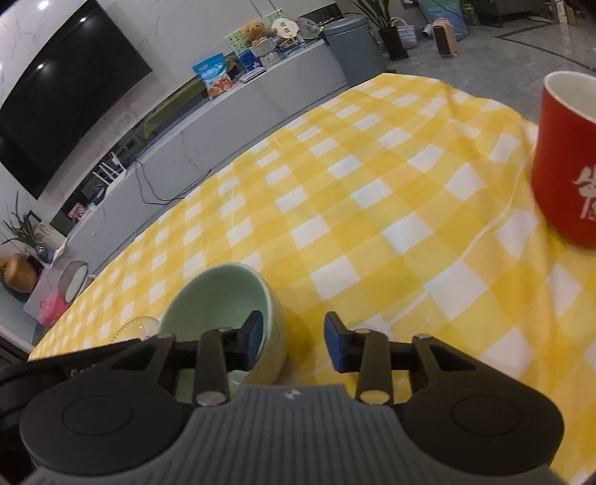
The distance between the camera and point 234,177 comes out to 14.7 inches.
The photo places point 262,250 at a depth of 10.0 inches.
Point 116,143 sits 56.8 inches from the camera.
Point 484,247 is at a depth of 5.9 inches.
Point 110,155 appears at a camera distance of 56.7 inches.
